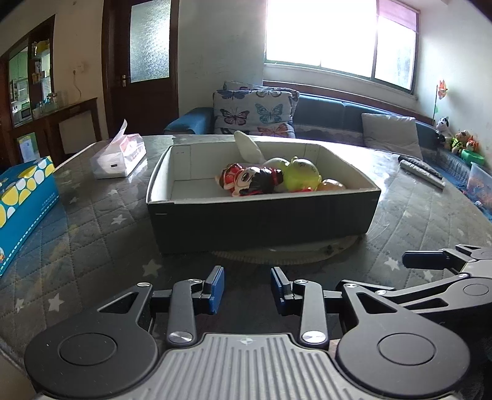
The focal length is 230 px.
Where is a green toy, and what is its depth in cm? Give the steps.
Position in the image: (301, 175)
Endpoints: (283, 175), (318, 172)
Span in the image = √((318 - 283)² + (175 - 172)²) = 35 px
Actual span ≈ 4.7 cm
Depth = focal length · actual span / span in the image = 230 · 4.7 / 35 = 30.9 cm
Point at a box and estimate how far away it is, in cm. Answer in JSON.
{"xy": [193, 215], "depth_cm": 22.0}
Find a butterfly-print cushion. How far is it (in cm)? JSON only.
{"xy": [250, 111], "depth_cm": 156.9}
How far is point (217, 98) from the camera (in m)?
1.586
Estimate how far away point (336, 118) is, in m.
1.766
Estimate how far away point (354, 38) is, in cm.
191.3
